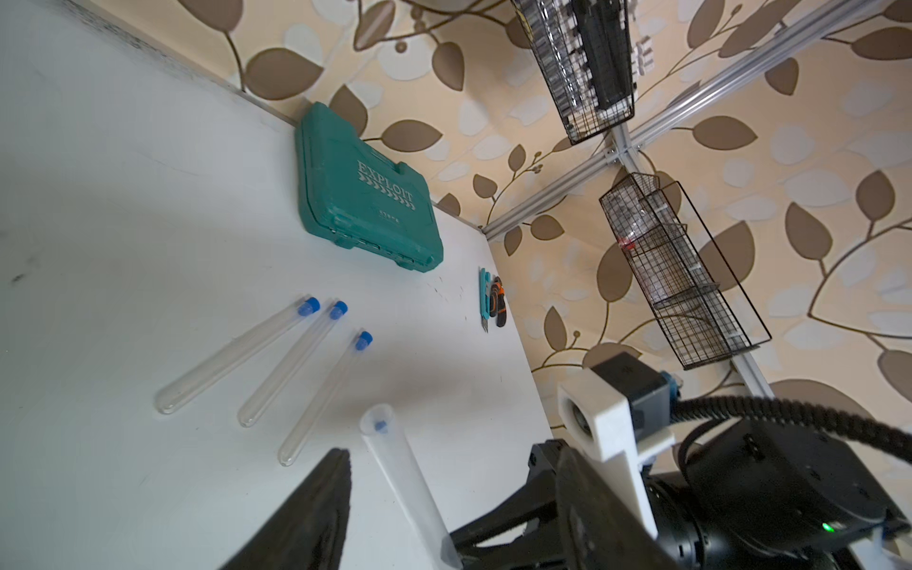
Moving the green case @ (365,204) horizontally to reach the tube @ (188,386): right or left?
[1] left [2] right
[1]
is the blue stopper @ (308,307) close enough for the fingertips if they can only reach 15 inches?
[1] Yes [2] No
[1]
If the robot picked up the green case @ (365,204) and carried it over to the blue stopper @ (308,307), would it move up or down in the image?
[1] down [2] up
[1]
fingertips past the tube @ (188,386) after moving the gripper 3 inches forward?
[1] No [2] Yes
[1]
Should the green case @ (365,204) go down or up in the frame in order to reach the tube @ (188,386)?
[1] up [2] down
[2]
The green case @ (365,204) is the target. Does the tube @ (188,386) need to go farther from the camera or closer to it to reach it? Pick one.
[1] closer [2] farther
[2]
